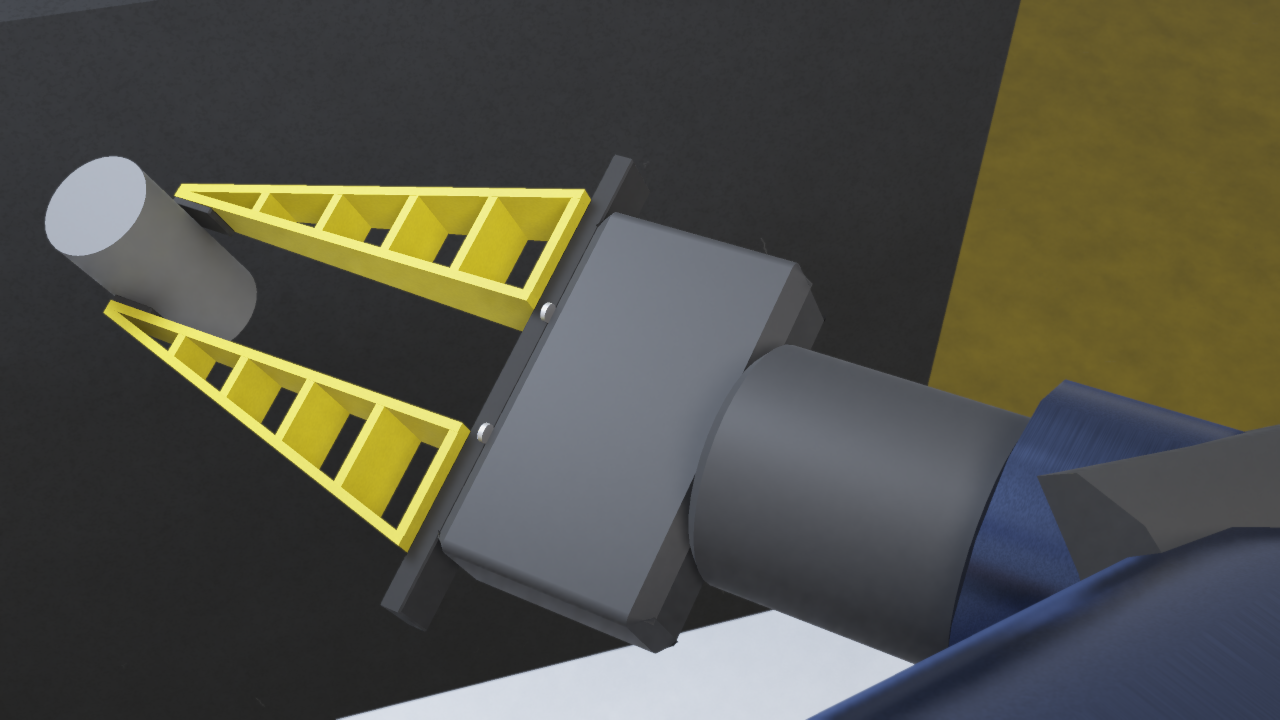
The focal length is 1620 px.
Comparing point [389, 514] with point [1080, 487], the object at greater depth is point [389, 514].
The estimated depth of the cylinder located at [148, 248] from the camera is 43.3 cm.
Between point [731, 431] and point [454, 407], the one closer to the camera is point [731, 431].
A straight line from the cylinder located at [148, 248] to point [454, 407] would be 52.6 cm long.
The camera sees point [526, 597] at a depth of 38.4 cm.
